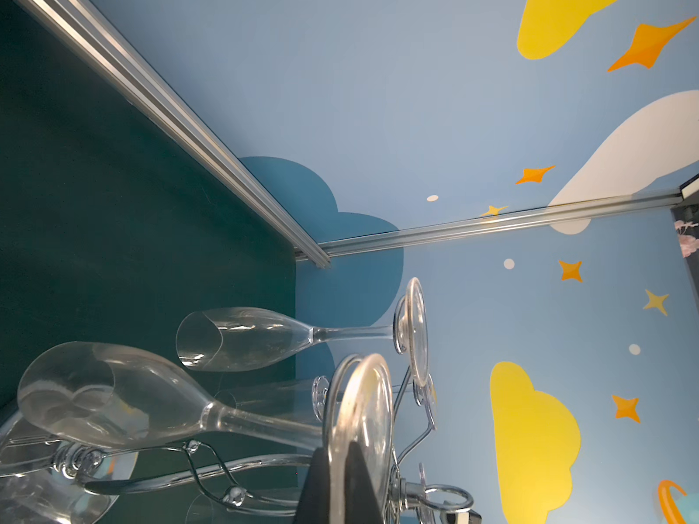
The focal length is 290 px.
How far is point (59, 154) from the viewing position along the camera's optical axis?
302 millimetres

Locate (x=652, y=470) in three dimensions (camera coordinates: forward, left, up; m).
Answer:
(0.614, -0.639, -0.409)

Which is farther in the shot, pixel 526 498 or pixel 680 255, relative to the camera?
pixel 680 255

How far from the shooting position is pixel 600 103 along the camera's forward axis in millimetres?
464

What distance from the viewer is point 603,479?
0.63m

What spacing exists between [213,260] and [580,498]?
2.956 ft

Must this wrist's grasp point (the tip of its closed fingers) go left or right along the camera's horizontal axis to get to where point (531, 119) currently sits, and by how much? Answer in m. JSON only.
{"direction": "right", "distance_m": 0.280}

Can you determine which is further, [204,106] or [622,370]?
[622,370]

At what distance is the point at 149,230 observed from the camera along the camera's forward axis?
394 millimetres

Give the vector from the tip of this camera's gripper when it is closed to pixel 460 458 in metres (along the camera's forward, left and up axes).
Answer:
(0.608, -0.277, -0.392)

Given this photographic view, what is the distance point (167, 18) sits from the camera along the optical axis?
1.023ft

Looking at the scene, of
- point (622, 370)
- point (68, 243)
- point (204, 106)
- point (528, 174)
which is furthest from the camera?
point (622, 370)

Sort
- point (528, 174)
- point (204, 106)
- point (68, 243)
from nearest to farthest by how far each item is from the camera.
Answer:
point (68, 243) < point (204, 106) < point (528, 174)

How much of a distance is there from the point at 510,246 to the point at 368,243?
37.0 centimetres

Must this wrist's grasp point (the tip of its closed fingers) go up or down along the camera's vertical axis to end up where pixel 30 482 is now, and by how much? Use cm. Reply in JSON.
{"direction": "down", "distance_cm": 11.4}

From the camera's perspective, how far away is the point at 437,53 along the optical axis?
1.216 feet

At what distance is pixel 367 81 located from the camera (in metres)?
0.40

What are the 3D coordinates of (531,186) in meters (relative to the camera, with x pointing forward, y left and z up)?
(0.668, -0.387, 0.145)

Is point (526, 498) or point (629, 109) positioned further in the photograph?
point (526, 498)

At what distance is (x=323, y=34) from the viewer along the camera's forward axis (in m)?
0.34

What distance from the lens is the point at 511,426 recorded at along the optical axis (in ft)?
2.27

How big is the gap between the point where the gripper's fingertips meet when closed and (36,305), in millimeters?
340

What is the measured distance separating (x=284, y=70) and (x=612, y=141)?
551 millimetres

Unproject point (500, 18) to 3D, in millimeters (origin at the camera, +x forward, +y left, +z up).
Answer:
(342, -156, 235)

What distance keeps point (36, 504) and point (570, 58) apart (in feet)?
2.29

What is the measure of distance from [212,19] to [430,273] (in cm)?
67.8

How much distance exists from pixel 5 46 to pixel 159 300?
0.27m
